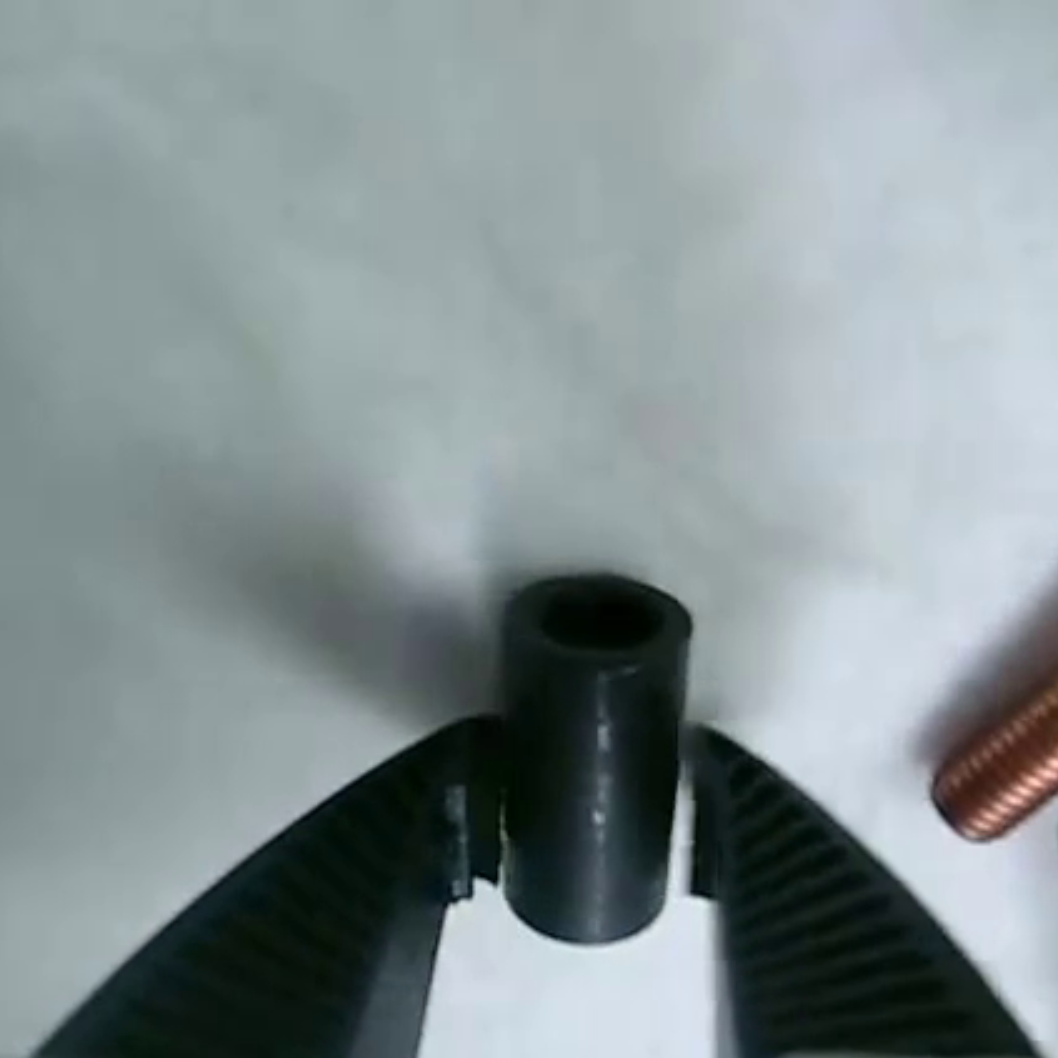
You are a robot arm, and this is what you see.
the short black sleeve, width
(in centimetres) No need to be exact. Digits only.
Answer: 2
I want to know how far the short black sleeve is from the camera. (in centimetres) No need to be exact. Digits only.
Answer: 11
